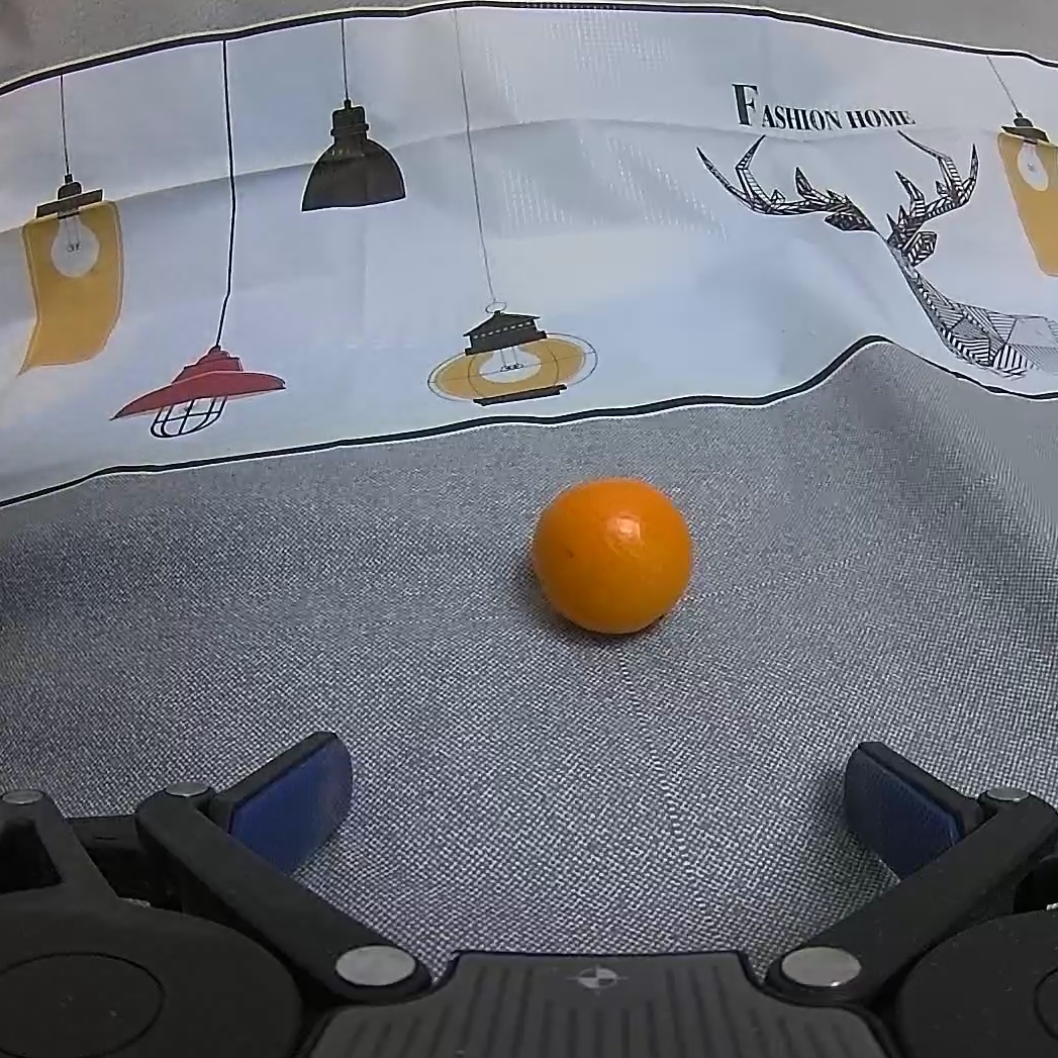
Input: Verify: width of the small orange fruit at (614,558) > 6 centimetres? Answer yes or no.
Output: No.
